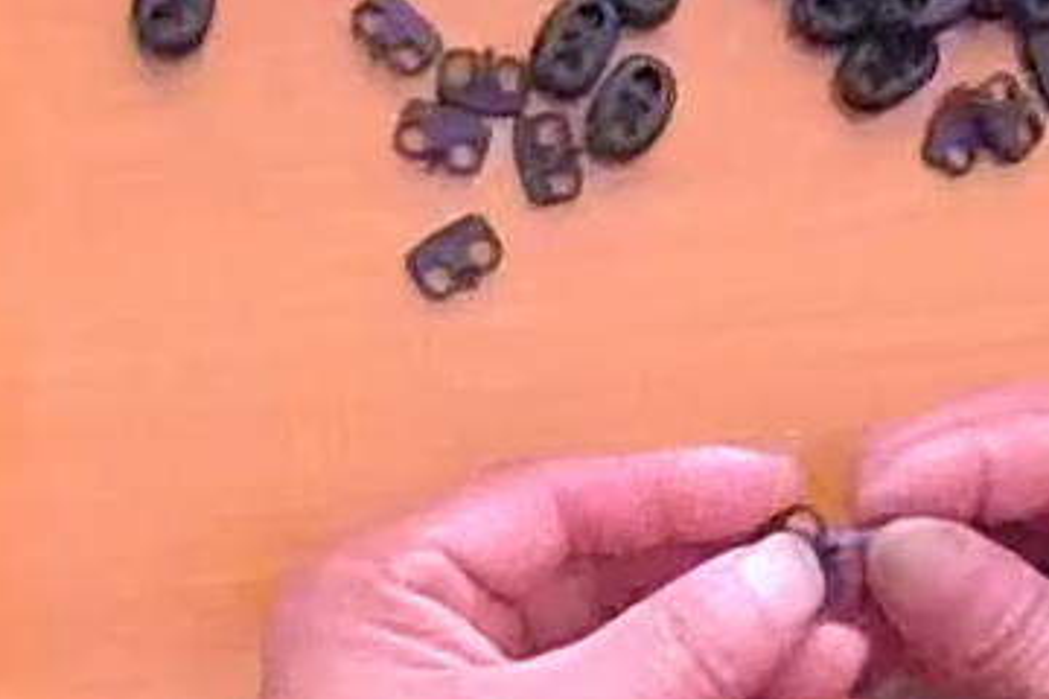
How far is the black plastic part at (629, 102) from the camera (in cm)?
33.8
